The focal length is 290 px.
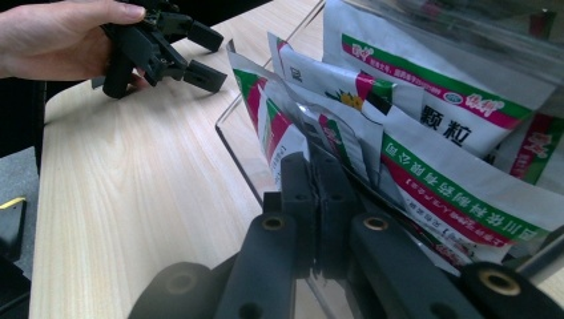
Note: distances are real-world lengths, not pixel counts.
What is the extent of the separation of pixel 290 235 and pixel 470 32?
0.069 meters

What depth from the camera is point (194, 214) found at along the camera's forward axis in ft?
0.693

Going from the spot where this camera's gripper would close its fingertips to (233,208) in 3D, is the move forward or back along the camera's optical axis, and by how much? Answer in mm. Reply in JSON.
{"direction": "forward", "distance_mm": 96}

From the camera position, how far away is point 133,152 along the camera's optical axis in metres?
0.271

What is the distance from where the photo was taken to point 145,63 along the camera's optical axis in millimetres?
263

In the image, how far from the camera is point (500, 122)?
75 millimetres

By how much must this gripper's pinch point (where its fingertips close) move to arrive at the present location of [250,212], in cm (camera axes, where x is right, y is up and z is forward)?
(-3.0, -3.0, 9.0)

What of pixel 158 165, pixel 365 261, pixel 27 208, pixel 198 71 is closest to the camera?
pixel 365 261

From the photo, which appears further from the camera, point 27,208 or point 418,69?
point 27,208

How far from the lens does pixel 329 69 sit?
10.5 cm

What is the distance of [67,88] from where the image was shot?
400 millimetres

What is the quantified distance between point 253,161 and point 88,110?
0.783 feet

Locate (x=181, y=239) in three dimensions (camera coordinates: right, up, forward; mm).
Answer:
(-69, -56, 199)

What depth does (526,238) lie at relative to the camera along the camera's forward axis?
8.3cm

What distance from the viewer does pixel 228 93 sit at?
0.990 feet

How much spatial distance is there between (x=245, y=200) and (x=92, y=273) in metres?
0.114

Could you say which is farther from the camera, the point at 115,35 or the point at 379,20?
the point at 115,35

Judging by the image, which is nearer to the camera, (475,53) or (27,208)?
(475,53)

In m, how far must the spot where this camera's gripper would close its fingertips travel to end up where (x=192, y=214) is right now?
0.129

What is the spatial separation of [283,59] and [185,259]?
146mm

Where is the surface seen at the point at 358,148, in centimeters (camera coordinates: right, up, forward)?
(2.4, 0.3, 9.1)

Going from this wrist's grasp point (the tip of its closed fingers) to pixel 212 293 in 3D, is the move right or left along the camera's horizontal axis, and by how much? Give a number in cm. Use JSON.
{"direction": "left", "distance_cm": 2.2}

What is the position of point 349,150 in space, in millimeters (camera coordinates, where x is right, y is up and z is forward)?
(21, 3, 92)

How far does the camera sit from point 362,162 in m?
0.090

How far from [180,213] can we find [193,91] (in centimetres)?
15.8

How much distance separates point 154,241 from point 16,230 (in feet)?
5.473

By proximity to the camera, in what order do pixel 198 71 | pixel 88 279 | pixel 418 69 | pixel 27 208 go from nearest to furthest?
pixel 418 69 → pixel 88 279 → pixel 198 71 → pixel 27 208
